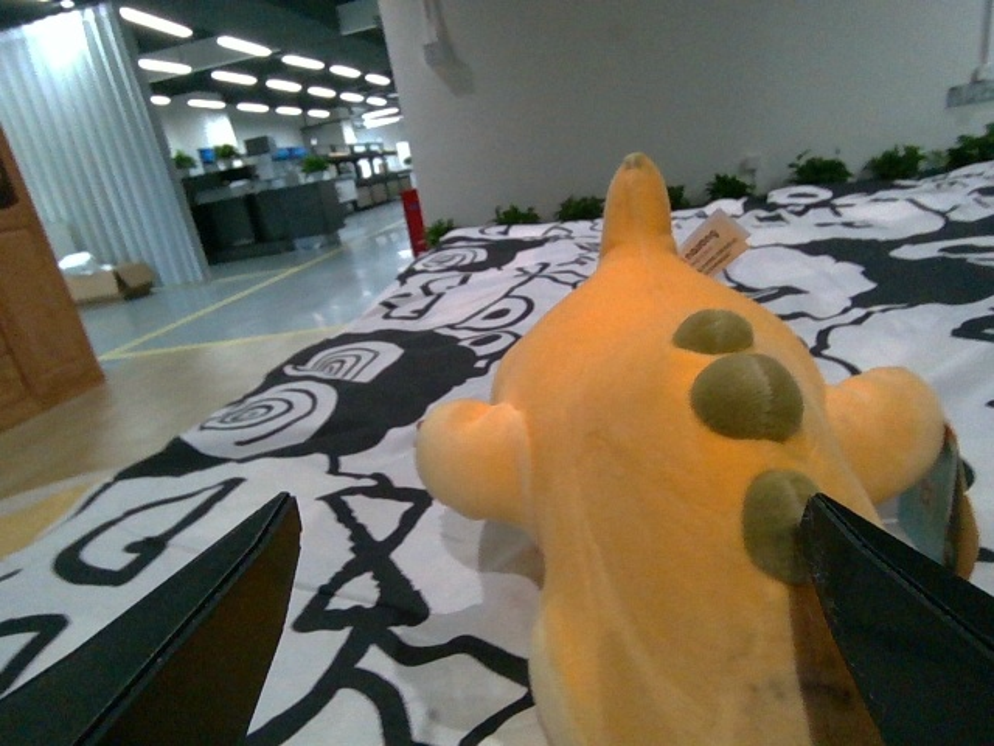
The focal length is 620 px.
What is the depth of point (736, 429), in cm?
12.4
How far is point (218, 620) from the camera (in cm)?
7.6
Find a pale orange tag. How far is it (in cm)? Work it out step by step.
Position in the image: (715, 243)
Opposite edges: (698, 227), (732, 261)
Span in the image = sqrt((732 - 698)**2 + (261 - 227)**2) = 48 px
Actual span ~ 2.3 cm
Depth = focal length * actual span / span in the image = 620 * 2.3 / 48 = 29.7 cm
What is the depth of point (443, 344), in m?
0.64
